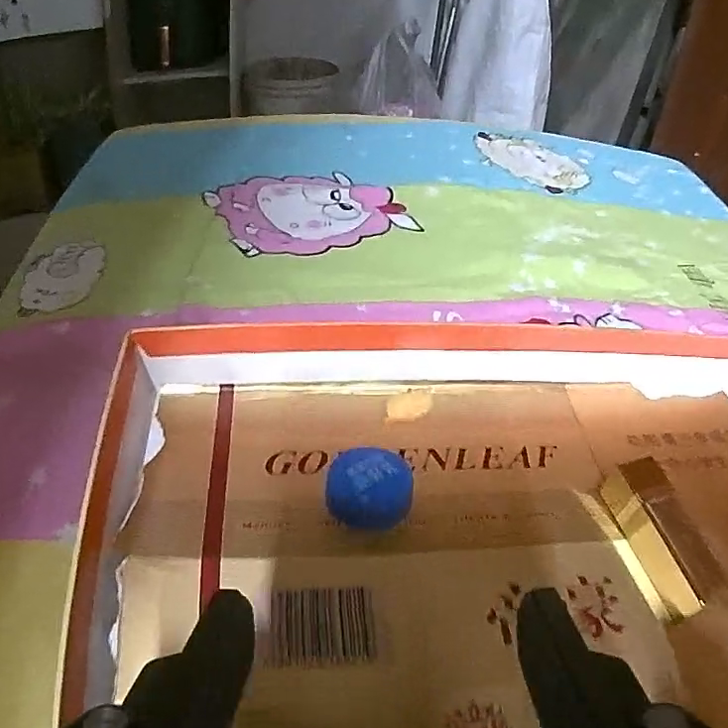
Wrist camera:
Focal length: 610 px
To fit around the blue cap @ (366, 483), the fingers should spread 0.030 meters.
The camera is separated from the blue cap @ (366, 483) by 0.203 meters.
